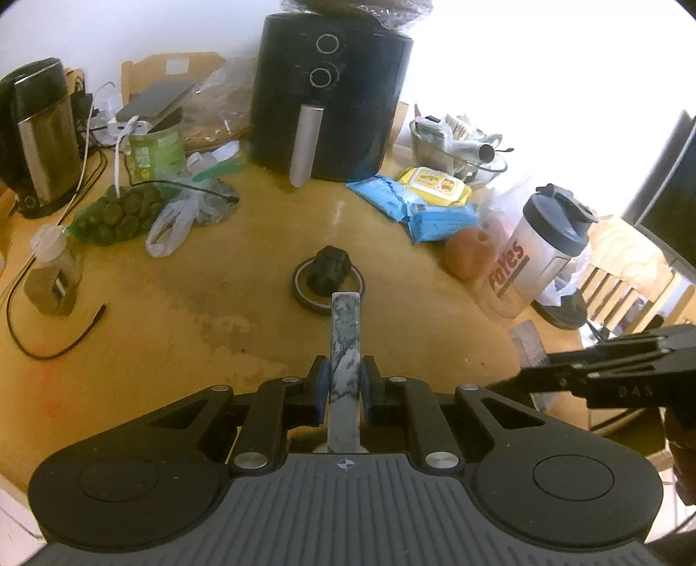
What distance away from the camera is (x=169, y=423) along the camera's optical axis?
7.3 centimetres

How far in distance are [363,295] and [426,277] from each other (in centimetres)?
10.7

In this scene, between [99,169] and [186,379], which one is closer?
[186,379]

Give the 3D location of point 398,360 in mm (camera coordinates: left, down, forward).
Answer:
(-59, 77, 348)

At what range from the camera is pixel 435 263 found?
46.8 cm

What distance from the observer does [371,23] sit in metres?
0.336

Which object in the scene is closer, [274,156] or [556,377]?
[556,377]

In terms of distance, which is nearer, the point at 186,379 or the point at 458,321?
the point at 186,379

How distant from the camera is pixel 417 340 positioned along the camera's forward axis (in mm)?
371

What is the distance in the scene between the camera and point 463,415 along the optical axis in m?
0.083

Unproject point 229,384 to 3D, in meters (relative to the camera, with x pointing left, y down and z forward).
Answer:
(0.112, 0.090, 0.290)

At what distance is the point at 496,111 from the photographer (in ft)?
2.162

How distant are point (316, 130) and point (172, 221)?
0.778ft

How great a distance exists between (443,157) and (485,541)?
1.971 ft

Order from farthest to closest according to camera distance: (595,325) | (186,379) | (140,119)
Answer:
(595,325) > (140,119) > (186,379)

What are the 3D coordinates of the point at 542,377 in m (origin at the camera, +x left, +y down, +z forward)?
(-0.127, 0.056, 0.175)

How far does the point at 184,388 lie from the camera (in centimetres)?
27.5

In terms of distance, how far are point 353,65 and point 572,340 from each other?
54.6 centimetres

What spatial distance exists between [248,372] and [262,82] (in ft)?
1.408

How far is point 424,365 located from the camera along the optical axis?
1.150 feet

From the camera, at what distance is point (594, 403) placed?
5.04 inches

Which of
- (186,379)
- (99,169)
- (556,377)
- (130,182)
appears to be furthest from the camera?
(99,169)

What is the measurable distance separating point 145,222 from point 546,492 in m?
0.475
